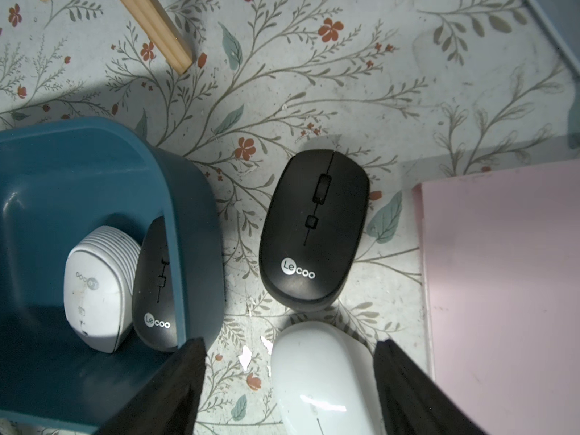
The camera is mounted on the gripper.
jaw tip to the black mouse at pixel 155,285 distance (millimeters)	118
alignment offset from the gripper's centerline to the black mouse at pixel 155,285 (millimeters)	left: 95; down: 28
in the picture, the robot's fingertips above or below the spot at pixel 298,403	above
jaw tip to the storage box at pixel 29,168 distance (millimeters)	250
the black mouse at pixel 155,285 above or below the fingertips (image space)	above
